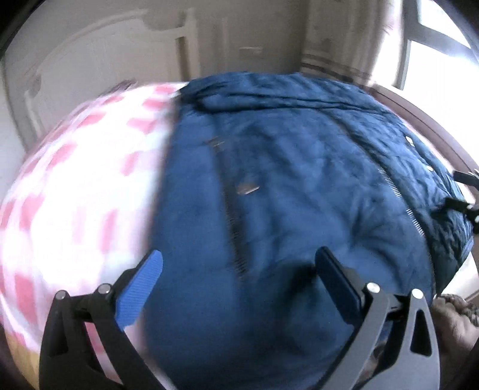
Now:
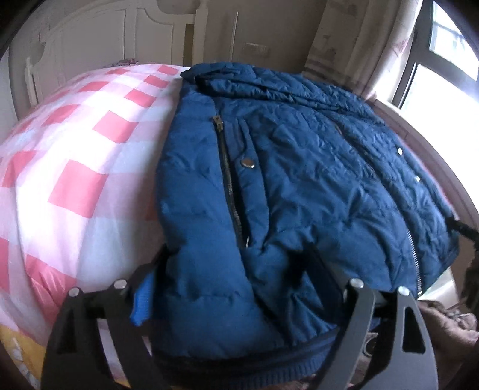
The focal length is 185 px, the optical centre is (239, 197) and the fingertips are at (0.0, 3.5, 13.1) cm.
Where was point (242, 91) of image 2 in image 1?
[238, 103]
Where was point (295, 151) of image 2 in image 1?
[295, 165]
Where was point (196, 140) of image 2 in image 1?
[195, 167]
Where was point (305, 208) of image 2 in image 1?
[307, 232]
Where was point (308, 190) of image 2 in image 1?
[311, 210]
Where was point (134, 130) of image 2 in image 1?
[135, 161]
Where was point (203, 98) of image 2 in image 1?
[200, 119]
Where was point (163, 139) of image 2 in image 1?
[163, 168]
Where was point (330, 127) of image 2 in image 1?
[332, 129]
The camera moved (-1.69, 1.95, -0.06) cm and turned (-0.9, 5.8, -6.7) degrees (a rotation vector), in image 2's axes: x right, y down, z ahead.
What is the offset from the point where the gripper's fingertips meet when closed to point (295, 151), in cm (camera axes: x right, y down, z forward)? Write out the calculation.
In image 1: (295, 165)
Lens distortion: too large to triangulate
Estimated depth: about 18.4 cm
Right of the camera: about 5.9 cm
Down from the camera: about -4.8 cm
From the fingertips = (right, down, depth) - fingertips = (5.9, -4.8, 18.4) - (0.0, 3.5, 13.1) = (5.9, -8.3, 5.3) cm
Would the fingertips close on that exact spot? no
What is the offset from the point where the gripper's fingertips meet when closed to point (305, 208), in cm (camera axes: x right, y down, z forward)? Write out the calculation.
In image 1: (307, 232)
Lens distortion: small
Corrected for the turn = (307, 232) rotated by (0.9, -5.8, 6.7) degrees = (282, 234)
Disparity in y = 234 - 208 = 26 px
Pixels from centre = 234 - 197 = 37 px
Depth = (focal length * move down - pixels from centre * move ahead) / disparity = (185 * 1.95 - 37 * (-0.06)) / 26 = (360.75 - (-2.22)) / 26 = 362.97 / 26 = 14.0 cm
Right of the camera: about 5.2 cm
Down from the camera: about 0.9 cm
From the fingertips = (right, down, depth) - fingertips = (5.2, 0.9, 14.0) - (0.0, 3.5, 13.1) = (5.2, -2.6, 0.9) cm
Would the fingertips close on that exact spot? no
